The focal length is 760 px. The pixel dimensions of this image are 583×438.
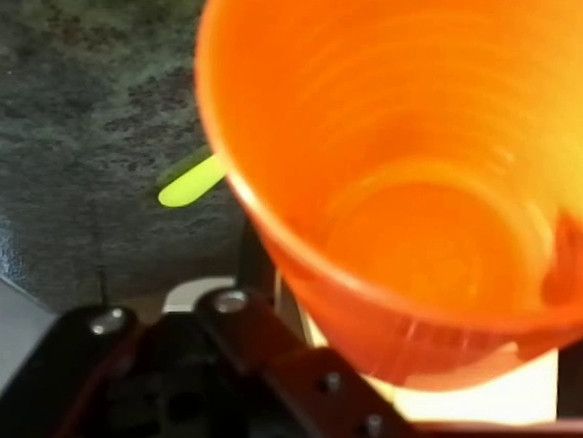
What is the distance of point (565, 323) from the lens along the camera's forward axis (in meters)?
0.094

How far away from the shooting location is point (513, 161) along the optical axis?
0.563ft

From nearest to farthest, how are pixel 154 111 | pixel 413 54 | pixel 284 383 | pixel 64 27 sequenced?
pixel 284 383
pixel 413 54
pixel 64 27
pixel 154 111

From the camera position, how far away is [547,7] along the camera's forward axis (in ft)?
0.447

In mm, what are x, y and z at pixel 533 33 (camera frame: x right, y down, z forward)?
(46, -35, 143)

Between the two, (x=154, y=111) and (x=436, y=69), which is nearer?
(x=436, y=69)

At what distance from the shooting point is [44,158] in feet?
1.138

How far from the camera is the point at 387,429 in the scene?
0.288 feet

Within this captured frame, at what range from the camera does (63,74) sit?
289mm

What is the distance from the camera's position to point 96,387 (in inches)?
3.98

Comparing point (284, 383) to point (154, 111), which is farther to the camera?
point (154, 111)

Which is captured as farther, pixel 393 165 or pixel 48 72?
pixel 48 72

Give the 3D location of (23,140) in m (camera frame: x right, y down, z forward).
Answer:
(-0.117, -0.034, 0.329)

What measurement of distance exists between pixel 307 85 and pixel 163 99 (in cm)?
18.2

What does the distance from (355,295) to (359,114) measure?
0.079m

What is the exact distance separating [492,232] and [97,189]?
25.8 cm

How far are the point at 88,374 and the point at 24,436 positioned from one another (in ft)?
0.044

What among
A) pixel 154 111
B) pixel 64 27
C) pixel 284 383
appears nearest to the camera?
pixel 284 383

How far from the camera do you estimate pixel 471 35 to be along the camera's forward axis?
0.148m

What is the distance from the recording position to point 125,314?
116 millimetres

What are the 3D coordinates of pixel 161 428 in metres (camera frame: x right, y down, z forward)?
(-0.020, 0.032, 0.118)
